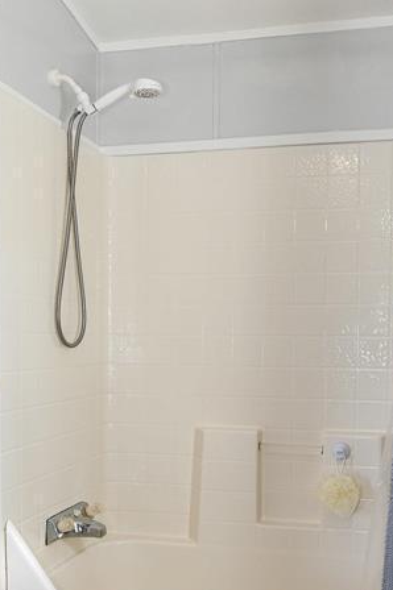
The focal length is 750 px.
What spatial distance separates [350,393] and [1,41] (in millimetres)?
1758

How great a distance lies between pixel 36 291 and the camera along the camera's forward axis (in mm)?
2446

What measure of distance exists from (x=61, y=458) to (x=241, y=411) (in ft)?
2.55

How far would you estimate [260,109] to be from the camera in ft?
9.99

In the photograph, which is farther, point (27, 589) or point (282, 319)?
point (282, 319)

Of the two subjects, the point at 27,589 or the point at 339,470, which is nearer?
the point at 27,589

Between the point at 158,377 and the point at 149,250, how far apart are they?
20.9 inches

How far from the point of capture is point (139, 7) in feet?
9.33

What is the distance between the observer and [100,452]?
3064 millimetres

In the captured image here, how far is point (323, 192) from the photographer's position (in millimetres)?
2982

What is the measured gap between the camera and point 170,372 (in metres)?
3.09

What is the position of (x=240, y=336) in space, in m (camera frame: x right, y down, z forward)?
(0.18, 0.17, 3.03)

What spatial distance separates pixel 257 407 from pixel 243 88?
1.28 m

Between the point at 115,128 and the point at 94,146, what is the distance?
0.16m

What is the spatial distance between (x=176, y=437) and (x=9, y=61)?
1584mm

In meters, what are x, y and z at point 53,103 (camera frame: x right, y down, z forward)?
(-0.50, -0.66, 2.63)

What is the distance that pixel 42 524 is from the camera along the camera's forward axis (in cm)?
239

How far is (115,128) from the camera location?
125 inches

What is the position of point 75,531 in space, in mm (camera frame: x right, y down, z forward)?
(-413, 811, 2511)

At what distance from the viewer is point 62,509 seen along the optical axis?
2.58 meters
